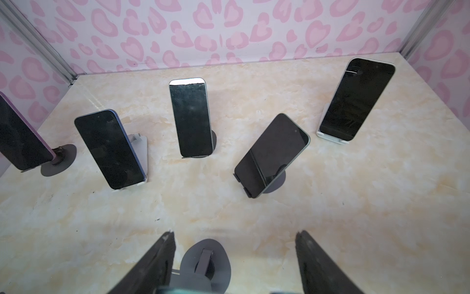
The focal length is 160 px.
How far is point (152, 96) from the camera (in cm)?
51.1
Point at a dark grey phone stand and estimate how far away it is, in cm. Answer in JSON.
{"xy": [201, 265], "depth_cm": 25.4}
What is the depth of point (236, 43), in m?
0.55
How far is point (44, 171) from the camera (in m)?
0.40
